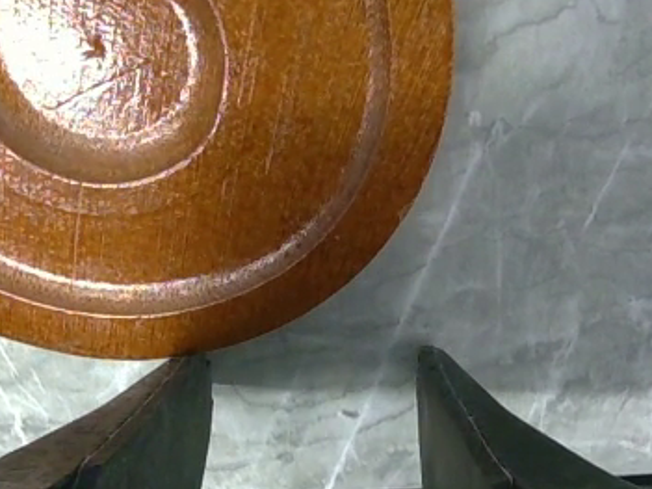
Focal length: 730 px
the surface at (0, 311) distance from lens: 5.1 inches
depth of the surface at (378, 357): 5.9 inches
nearest to cam (the surface at (125, 378)|the surface at (153, 140)): the surface at (153, 140)
measured depth of the surface at (4, 23): 4.3 inches
the surface at (615, 175) camera range: 5.0 inches
depth of the surface at (220, 10): 4.2 inches
the surface at (615, 175) to the surface at (4, 23) dist: 4.0 inches
Euclidean the surface at (0, 311)–the surface at (378, 357): 2.8 inches
